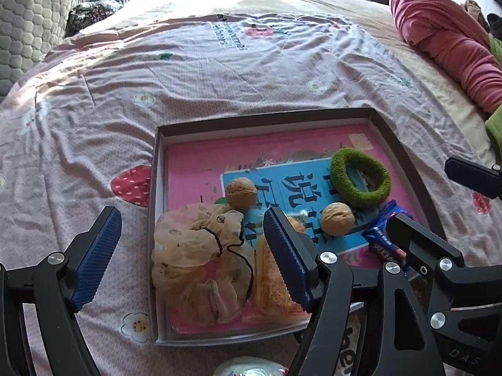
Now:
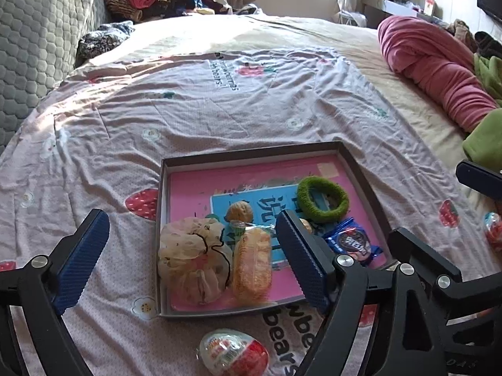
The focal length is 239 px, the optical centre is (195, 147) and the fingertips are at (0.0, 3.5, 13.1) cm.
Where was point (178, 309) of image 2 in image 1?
[183, 332]
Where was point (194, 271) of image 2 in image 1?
[203, 282]
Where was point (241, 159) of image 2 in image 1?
[257, 126]
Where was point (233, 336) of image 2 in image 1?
[259, 371]
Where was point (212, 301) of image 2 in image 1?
[228, 321]
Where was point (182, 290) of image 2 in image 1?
[187, 307]
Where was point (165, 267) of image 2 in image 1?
[161, 278]
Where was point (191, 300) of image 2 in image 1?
[199, 320]
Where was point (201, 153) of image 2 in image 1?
[207, 119]
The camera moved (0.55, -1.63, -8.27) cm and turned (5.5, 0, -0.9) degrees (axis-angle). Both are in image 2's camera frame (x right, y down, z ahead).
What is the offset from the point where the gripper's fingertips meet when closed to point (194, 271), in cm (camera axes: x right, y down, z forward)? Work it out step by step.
Match in image 1: (203, 282)
Lens distortion: large, but it has little effect on this depth
Corrected for the turn = (203, 282) rotated by (-5.5, 0, 0.9) degrees = (201, 314)
Shift in y = 314 - 271 = 43 px
Pixels from centre = 314 - 147 = 167 px
Depth = (focal length * move down - pixels from centre * move ahead) / shift = (239 * (-1.63) - 167 * (-8.27)) / 43 = (-389.57 - (-1381.09)) / 43 = 991.52 / 43 = 23.1 cm
Right of the camera ~ -0.1 cm
Down from the camera ~ 13.3 cm
Offset = (right, down, depth) - fingertips = (-0.1, 13.3, 23.1) - (0.0, 3.5, 13.1) = (-0.1, 9.8, 10.0) cm
If I closed now, would that point be between the fingertips? no
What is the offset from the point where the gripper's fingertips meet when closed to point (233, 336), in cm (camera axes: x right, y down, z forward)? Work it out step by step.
Match in image 1: (259, 371)
Lens distortion: too large to triangulate
Estimated depth ~ 17.2 cm
Right of the camera ~ 3.6 cm
Down from the camera ~ 18.0 cm
Offset = (right, down, depth) - fingertips = (3.6, 18.0, 17.2) - (0.0, 3.5, 13.1) = (3.6, 14.5, 4.1) cm
If I closed now, would that point be between the fingertips? no
